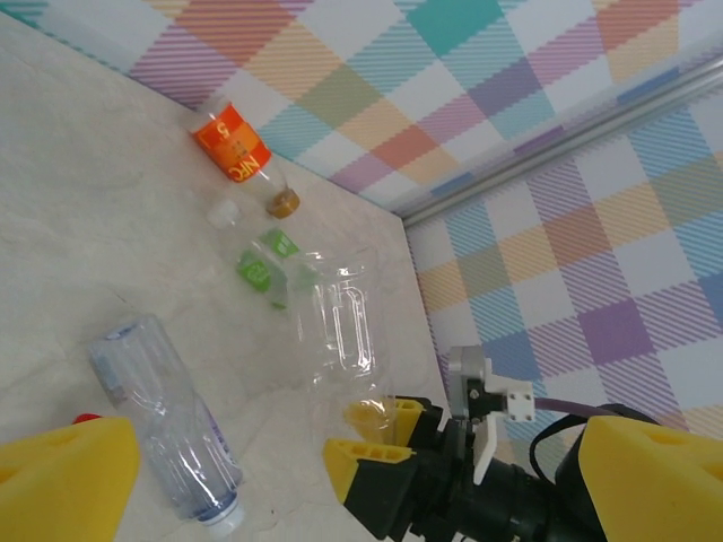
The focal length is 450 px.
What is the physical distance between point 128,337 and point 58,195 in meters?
0.141

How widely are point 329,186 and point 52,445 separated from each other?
684 mm

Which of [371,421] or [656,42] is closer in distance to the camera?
[371,421]

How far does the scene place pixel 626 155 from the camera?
0.743 meters

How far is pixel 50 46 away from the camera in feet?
1.344

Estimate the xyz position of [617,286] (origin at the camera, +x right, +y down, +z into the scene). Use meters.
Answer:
(0.429, 0.023, 0.719)

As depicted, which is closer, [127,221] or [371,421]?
[371,421]

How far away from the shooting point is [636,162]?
0.732m

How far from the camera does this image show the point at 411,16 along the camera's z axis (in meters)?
0.496

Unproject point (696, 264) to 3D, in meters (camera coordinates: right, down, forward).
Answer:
(0.514, -0.012, 0.661)

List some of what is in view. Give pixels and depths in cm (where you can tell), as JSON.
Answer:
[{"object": "green-labelled bottle", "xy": [270, 265], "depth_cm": 48.1}, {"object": "clear bottle", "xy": [339, 322]}]

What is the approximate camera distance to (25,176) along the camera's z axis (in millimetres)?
351

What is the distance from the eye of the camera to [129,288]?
39.0 cm

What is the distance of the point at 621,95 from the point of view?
71.3 centimetres

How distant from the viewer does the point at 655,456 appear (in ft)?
0.234

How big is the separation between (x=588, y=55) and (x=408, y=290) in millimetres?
464

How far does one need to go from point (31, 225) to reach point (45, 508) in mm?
351
